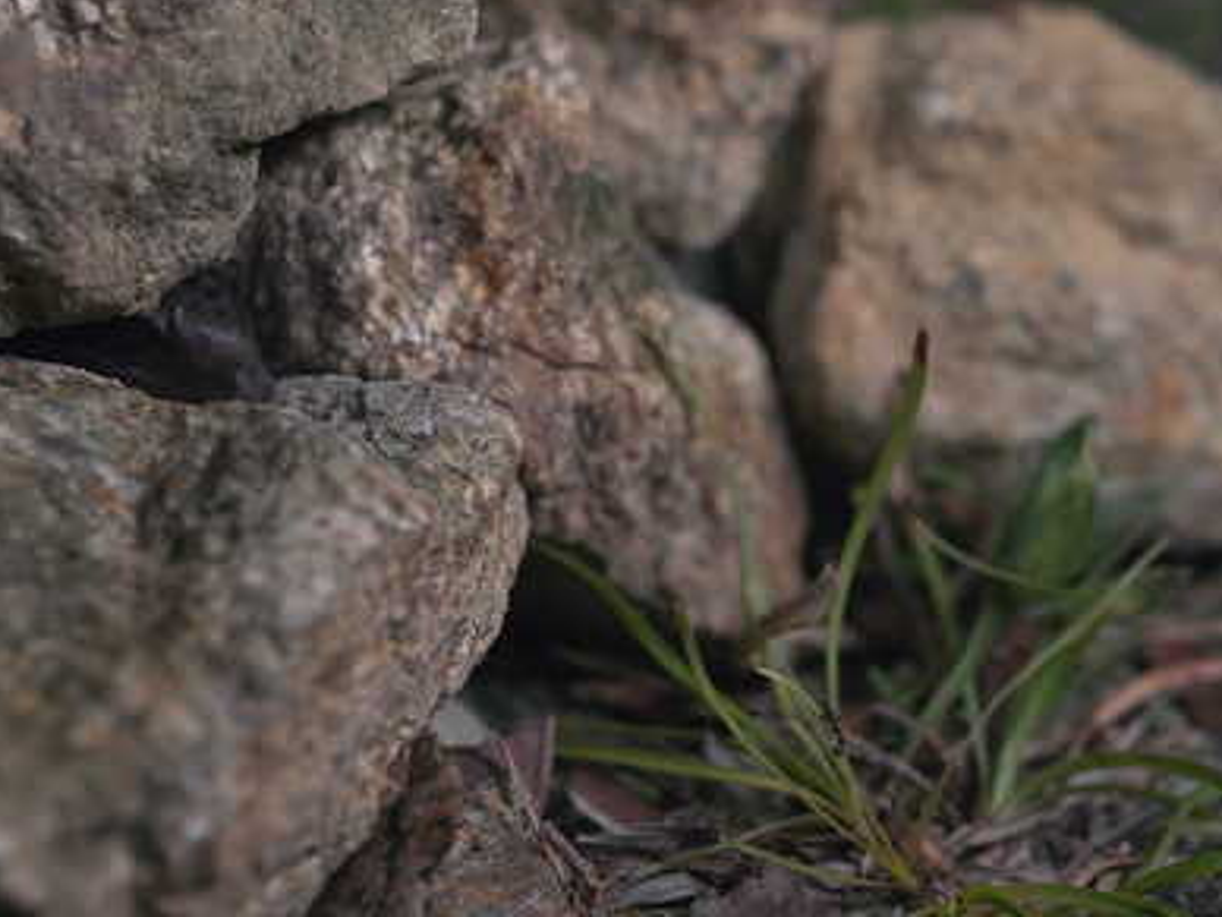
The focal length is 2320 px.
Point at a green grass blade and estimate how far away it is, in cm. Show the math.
Position in the image: (873, 508)
Edges: (829, 707), (924, 332)
Apparent span = sqrt((924 - 829)**2 + (707 - 332)**2) = 387 px
Actual span ~ 10.4 cm
Depth = focal length * actual span / apparent span = 2320 * 10.4 / 387 = 62.3 cm
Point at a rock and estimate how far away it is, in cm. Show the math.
Position in the image: (527, 326)
Edges: (313, 130), (798, 565)
Apparent span = sqrt((798 - 313)**2 + (565 - 130)**2) = 651 px
Actual span ~ 17.3 cm
Depth = focal length * actual span / apparent span = 2320 * 17.3 / 651 = 61.7 cm
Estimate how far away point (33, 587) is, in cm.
50.3
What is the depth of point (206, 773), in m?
0.48
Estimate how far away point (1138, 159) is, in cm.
76.8
